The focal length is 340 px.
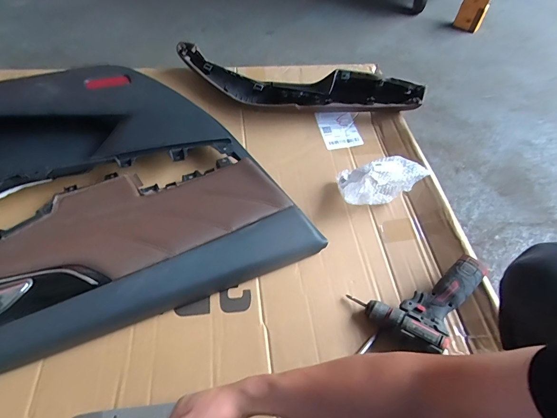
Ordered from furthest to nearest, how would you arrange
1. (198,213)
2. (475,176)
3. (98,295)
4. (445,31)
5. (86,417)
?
(445,31)
(475,176)
(198,213)
(98,295)
(86,417)

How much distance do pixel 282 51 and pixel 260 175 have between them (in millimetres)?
783

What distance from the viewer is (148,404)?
20.61 inches

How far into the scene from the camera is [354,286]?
66.8cm

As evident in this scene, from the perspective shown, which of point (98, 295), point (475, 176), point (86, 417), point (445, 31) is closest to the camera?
point (86, 417)

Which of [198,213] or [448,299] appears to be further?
[198,213]

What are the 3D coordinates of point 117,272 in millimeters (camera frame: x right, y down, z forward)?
(-282, 111, 601)

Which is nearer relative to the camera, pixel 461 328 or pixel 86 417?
pixel 86 417

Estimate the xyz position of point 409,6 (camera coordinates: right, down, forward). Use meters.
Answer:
(0.558, -0.858, 1.456)

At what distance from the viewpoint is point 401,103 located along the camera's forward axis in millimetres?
889

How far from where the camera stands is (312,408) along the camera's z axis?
40.3 centimetres

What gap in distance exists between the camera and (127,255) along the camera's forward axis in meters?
0.62

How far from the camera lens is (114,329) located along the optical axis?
58.9cm

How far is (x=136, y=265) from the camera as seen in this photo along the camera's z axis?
24.08 inches

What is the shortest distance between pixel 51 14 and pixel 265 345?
168.0 centimetres

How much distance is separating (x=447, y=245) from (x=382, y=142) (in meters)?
0.31

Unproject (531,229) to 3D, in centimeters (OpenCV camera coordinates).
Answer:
(59.5, 4.8, 80.8)

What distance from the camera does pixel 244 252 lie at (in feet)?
2.14

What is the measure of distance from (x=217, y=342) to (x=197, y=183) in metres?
0.34

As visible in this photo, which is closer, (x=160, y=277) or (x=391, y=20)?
(x=160, y=277)

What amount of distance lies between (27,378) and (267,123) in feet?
2.28

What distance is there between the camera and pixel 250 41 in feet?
4.37

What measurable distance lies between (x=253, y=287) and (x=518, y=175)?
0.78 meters
